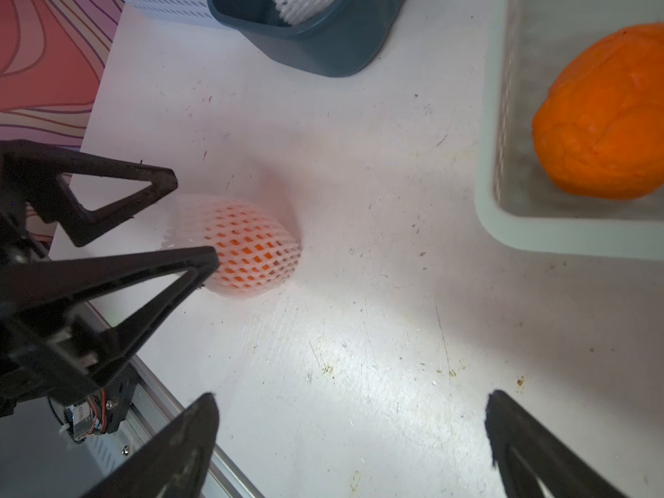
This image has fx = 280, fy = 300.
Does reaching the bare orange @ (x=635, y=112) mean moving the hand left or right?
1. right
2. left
1

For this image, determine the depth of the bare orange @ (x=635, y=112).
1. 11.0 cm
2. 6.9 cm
1

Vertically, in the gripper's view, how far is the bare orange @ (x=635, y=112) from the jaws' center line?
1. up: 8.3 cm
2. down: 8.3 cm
1

